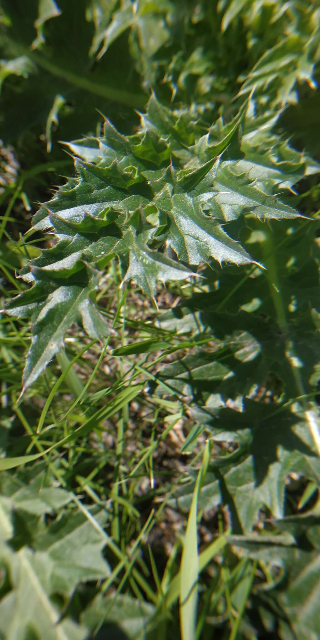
What depth does the camera see the rosette of leaves at [134, 221] at?
=> Roughly 29.0 centimeters.
